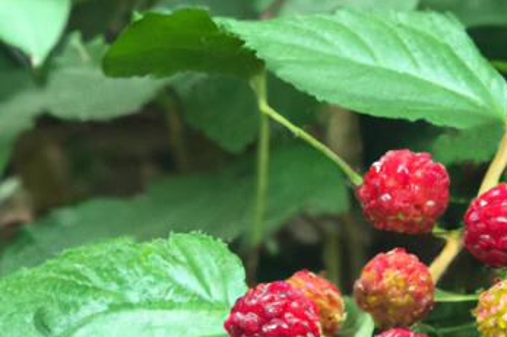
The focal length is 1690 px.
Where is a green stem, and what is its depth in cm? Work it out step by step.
Location: (311, 142)
Edge pixels: (259, 101), (361, 181)
Span in pixels = sqrt((361 - 259)**2 + (181 - 101)**2) = 130 px
Physical span ~ 2.1 cm
Depth = focal length * physical span / span in pixels = 1690 * 2.1 / 130 = 27.3 cm
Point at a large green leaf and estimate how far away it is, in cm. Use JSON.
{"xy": [384, 64], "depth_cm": 28.3}
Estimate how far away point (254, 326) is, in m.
0.243
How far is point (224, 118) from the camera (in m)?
0.361
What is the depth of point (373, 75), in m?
0.279
